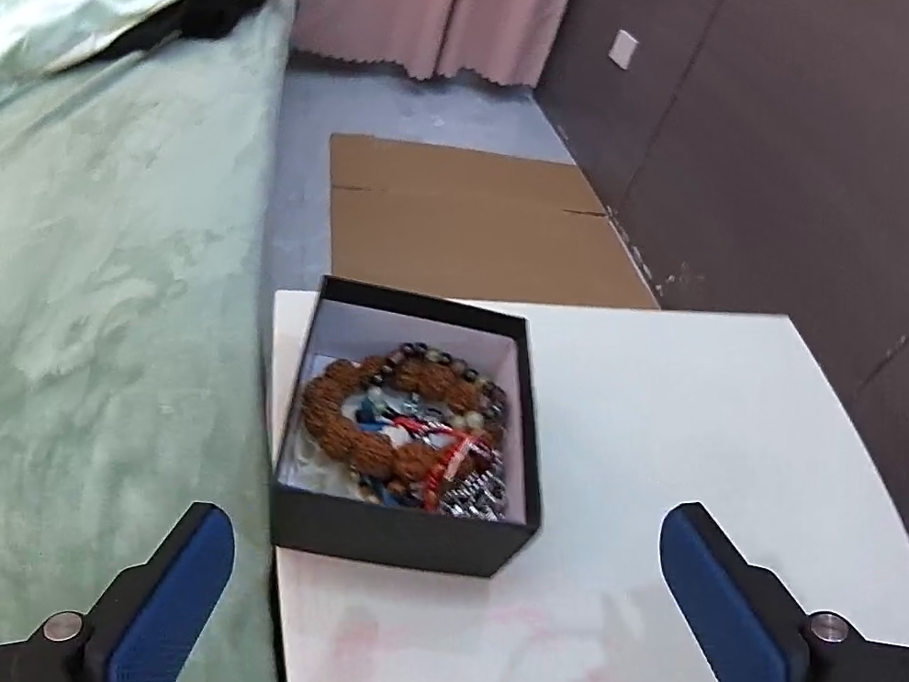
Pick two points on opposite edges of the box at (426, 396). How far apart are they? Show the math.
True size: about 12.7 cm
Edges: (394, 566), (445, 300)
Apparent size = sqrt((445 - 394)^2 + (566 - 300)^2) = 271 px
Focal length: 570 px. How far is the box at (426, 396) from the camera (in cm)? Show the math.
Distance = focal length * true size / apparent size = 570 * 12.7 / 271 = 26.7 cm
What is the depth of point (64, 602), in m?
0.184
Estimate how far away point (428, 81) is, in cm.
164.9
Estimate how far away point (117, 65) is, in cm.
46.4
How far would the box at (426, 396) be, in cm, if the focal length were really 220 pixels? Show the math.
Distance = focal length * true size / apparent size = 220 * 12.7 / 271 = 10.3 cm
